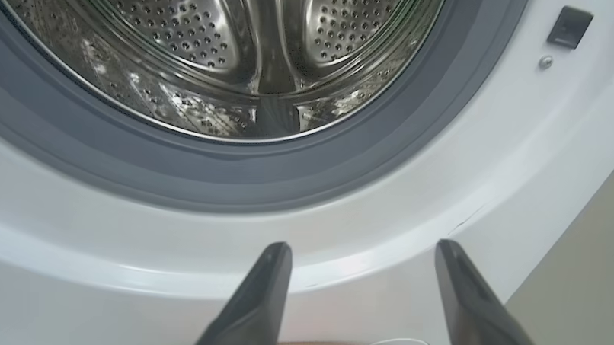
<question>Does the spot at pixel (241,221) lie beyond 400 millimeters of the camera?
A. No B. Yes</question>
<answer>A</answer>
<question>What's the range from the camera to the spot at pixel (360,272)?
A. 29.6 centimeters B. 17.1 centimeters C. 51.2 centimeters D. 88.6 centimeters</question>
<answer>A</answer>
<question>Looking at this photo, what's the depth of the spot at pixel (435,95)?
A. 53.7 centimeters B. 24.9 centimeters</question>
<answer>B</answer>
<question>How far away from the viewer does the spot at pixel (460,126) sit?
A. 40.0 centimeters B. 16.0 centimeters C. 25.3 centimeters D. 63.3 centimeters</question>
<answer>C</answer>
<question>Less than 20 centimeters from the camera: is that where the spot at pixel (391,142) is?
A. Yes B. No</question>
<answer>B</answer>
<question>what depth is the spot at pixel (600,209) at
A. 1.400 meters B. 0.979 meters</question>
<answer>B</answer>
